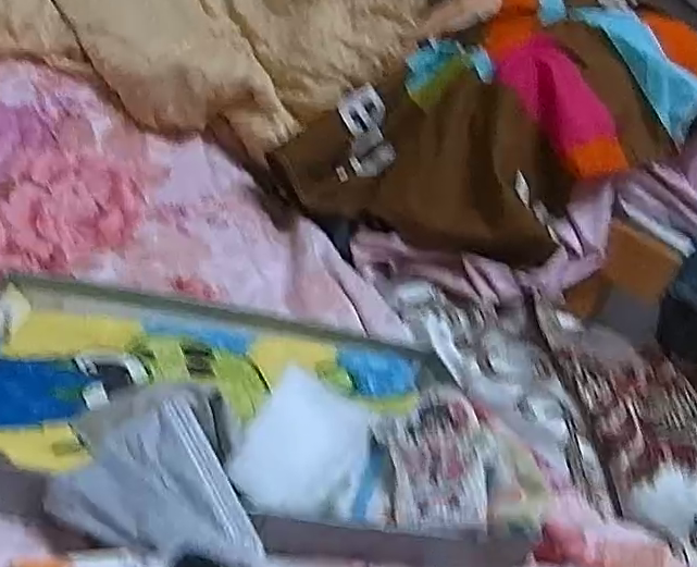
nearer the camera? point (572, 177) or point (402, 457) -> point (402, 457)
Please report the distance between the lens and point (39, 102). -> 80.1 centimetres
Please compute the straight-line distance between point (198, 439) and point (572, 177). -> 54.2 centimetres
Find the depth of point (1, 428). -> 44.4 centimetres
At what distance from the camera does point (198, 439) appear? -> 38.4 centimetres
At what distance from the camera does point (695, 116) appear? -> 80.1 centimetres
